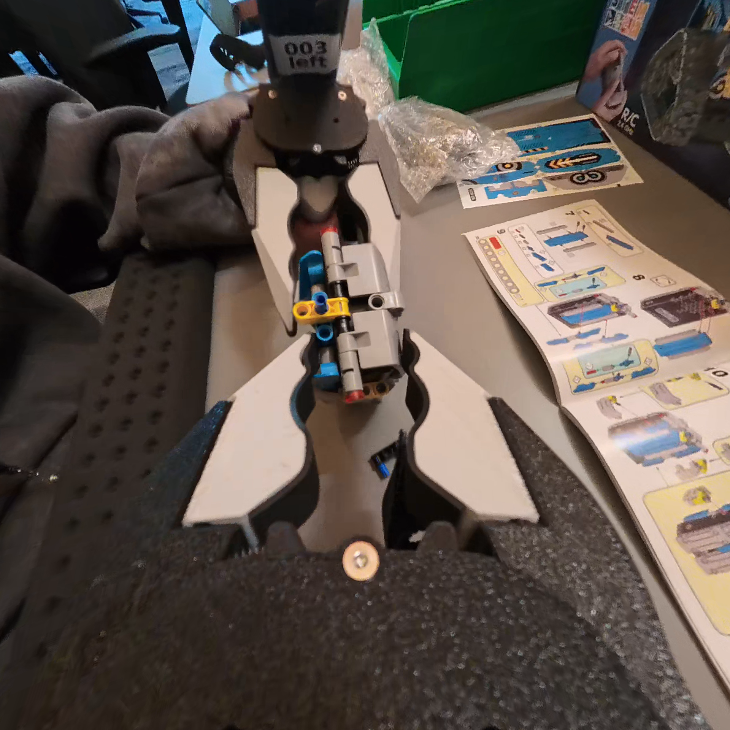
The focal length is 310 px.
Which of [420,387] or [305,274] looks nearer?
[420,387]

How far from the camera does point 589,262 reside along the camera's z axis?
0.836ft

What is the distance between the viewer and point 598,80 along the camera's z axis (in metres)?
0.336

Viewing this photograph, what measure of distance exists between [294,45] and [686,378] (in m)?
0.313

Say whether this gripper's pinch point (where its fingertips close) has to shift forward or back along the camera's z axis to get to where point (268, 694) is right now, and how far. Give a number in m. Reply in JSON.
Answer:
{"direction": "back", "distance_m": 0.114}

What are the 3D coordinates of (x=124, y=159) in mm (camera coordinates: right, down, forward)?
(-235, -200, 299)

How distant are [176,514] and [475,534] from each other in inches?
2.42

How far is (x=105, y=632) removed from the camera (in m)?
0.047

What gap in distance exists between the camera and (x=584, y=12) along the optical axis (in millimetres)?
330

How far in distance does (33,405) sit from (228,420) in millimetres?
357

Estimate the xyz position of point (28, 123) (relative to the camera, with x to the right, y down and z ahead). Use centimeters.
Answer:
(-31.1, -22.3, 28.3)

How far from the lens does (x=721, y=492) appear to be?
16.8 centimetres

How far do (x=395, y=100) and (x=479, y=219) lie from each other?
20.8 centimetres

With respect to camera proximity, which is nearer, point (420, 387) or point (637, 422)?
point (420, 387)

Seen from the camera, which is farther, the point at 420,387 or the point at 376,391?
the point at 376,391

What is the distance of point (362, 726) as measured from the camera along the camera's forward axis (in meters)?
0.036

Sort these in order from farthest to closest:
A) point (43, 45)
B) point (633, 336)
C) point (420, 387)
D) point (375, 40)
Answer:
point (43, 45)
point (375, 40)
point (633, 336)
point (420, 387)

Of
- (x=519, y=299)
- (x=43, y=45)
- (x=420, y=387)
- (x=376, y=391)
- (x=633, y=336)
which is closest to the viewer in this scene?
(x=420, y=387)

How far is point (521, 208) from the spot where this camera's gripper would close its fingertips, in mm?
257

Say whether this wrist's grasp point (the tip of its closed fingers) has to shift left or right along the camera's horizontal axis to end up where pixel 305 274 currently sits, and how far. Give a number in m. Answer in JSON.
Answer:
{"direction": "left", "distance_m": 0.028}

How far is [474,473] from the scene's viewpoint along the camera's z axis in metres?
0.070

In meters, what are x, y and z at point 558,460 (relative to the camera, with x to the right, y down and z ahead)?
(0.047, 0.023, 0.074)

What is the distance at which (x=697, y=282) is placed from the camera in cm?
22.0

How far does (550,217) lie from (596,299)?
10.8 cm

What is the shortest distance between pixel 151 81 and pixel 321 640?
4.386 feet

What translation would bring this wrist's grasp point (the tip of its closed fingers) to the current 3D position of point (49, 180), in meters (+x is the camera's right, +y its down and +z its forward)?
(-0.297, -0.160, 0.137)

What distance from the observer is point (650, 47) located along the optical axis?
279 millimetres
